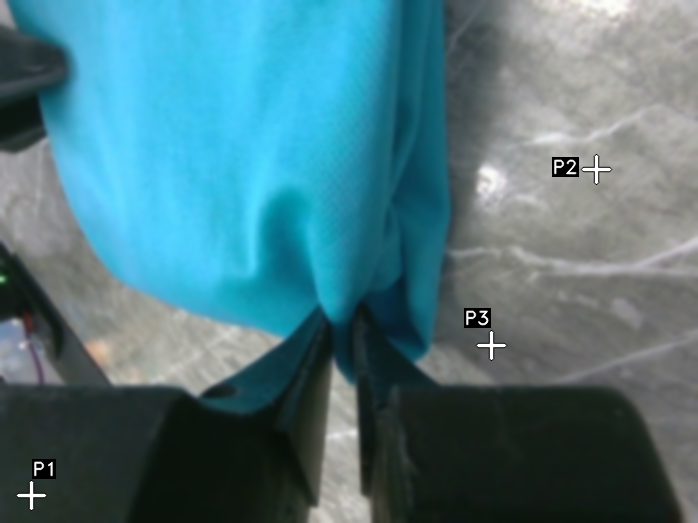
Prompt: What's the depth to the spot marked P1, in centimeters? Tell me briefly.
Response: Approximately 2.9 cm.

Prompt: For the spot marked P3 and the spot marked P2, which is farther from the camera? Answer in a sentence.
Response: It's the spot marked P3.

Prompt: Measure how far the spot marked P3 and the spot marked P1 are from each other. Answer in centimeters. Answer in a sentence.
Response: It's about 13.1 cm.

